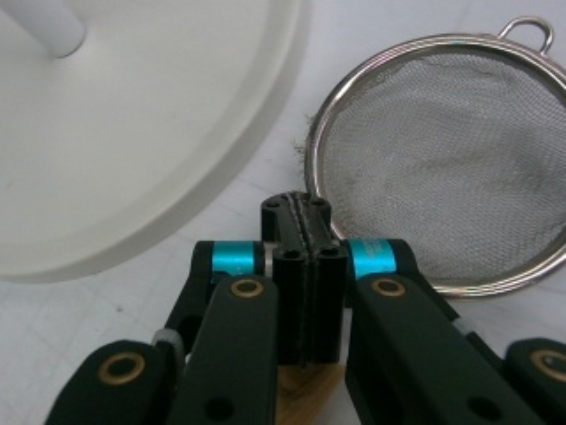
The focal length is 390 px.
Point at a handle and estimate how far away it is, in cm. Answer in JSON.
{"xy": [535, 22], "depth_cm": 10.9}
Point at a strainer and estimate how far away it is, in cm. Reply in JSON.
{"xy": [457, 153], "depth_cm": 10.8}
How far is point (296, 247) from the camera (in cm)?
7.7
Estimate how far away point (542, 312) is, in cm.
9.0
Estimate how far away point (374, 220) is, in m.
0.108
